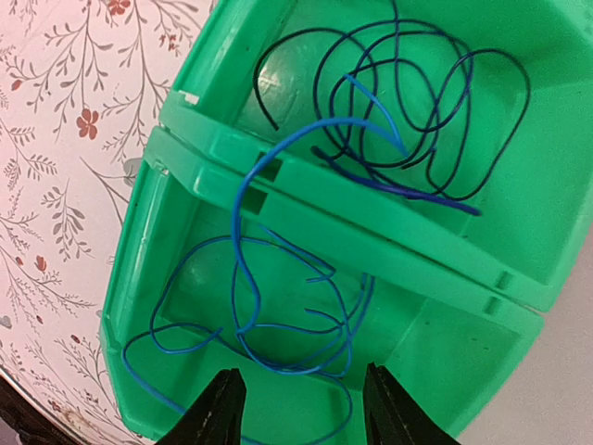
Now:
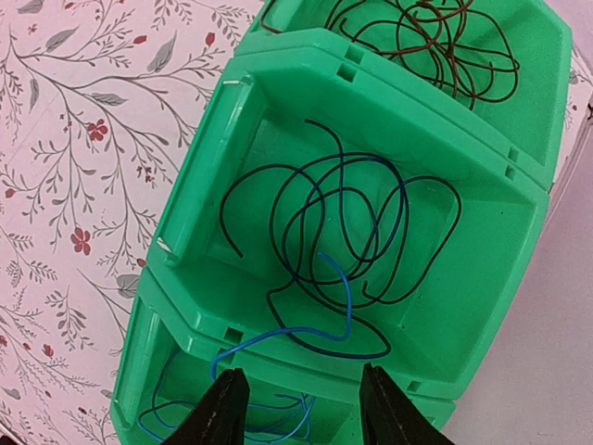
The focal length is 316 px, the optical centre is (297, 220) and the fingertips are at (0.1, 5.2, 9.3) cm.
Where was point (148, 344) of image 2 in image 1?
[149, 221]
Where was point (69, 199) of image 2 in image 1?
[80, 79]
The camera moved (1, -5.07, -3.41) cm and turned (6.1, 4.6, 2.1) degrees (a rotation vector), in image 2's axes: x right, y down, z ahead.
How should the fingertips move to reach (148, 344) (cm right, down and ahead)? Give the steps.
Match in image 1: (149, 221)
Lens distortion: too large to triangulate
Depth: about 14.9 cm
Right of the camera: about -8.0 cm
Down from the camera: about 6.7 cm
Offset = (right, down, depth) - fingertips = (-8.0, 6.7, 14.9) - (0.1, 5.2, 9.3) = (-8.1, 1.5, 5.6) cm
Between the fingers? no
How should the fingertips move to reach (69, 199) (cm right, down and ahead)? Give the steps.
Match in image 1: (80, 79)
Lens distortion: too large to triangulate
Depth: about 17.8 cm
Right of the camera: about -15.6 cm
Down from the camera: about -1.4 cm
Offset = (right, down, depth) - fingertips = (-15.6, -1.4, 17.8) - (0.1, 5.2, 9.3) = (-15.7, -6.6, 8.5) cm
Between the fingers? no
